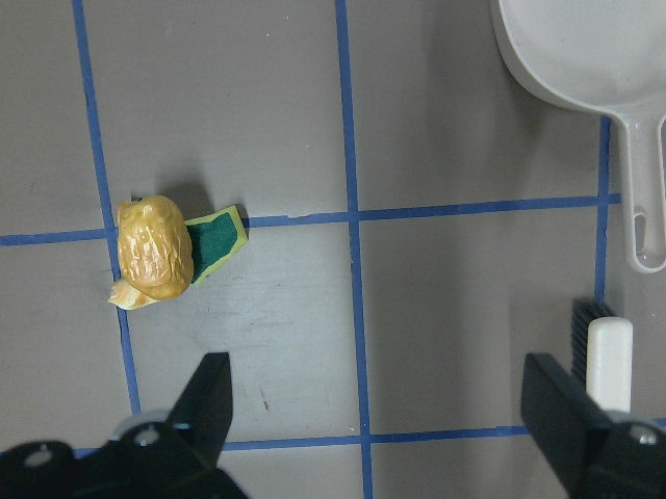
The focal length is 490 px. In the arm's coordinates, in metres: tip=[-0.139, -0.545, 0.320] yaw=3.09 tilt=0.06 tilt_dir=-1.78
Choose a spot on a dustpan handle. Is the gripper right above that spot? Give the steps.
Dustpan handle: at (639, 137)
Where the gripper would land: (358, 238)
Gap right in the image ≈ 0.222 m
Gap up in the image ≈ 0.088 m
Image right, in the arm's axes = (cos(yaw), sin(yaw)) = (cos(3.09), sin(3.09)) = (-0.999, 0.052)
Image up, in the arm's axes = (-sin(yaw), cos(yaw)) = (-0.052, -0.999)
Move = gap right × image right + gap up × image up = 0.222 × (-0.999, 0.052) + 0.088 × (-0.052, -0.999) = (-0.226, -0.076) m
New position = tip + move = (-0.139, -0.545) + (-0.226, -0.076) = (-0.365, -0.621) m
Distance to move = √((-0.226)² + (-0.076)²) = 0.238 m
Lined up (within 0.02 m)? 0.238 ≥ 0.02, so no
